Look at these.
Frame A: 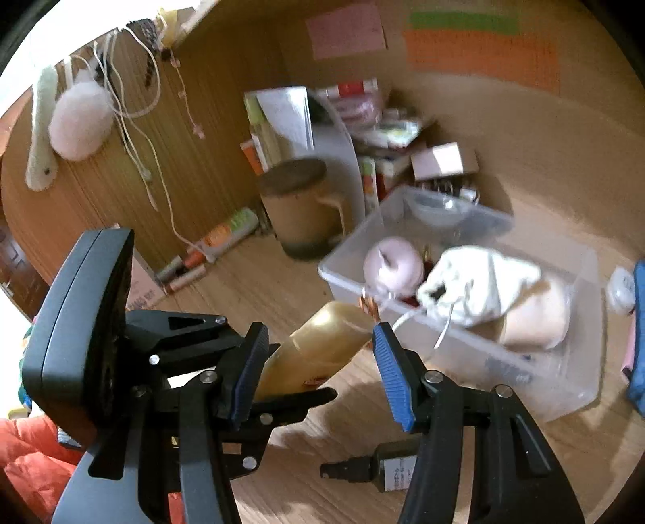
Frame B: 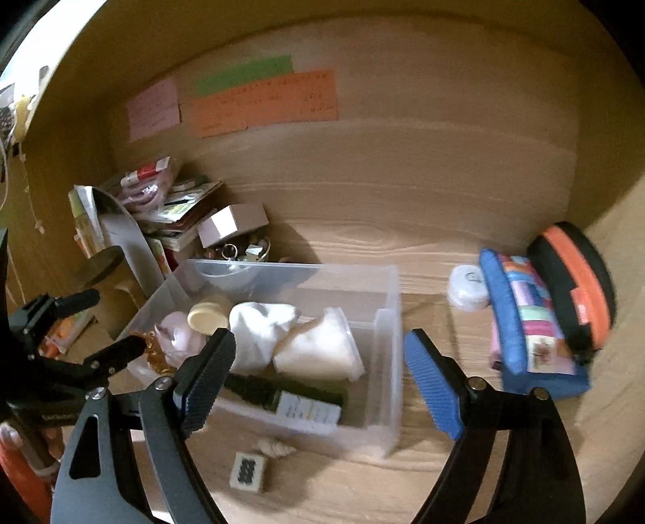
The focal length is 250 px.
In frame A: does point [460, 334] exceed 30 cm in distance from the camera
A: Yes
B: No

B: No

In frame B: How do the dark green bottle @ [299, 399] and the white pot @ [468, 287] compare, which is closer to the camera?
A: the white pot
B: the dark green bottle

B: the dark green bottle

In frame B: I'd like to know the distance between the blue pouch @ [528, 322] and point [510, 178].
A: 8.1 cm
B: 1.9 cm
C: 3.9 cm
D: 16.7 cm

D: 16.7 cm

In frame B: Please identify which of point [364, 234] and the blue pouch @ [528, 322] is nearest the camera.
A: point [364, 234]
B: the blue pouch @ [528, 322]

B: the blue pouch @ [528, 322]

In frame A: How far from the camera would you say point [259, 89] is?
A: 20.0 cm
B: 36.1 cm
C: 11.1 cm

B: 36.1 cm

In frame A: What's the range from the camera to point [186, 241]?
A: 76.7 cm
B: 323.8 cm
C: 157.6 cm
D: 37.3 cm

D: 37.3 cm

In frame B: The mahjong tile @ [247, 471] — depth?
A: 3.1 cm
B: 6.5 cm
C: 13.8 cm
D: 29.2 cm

C: 13.8 cm

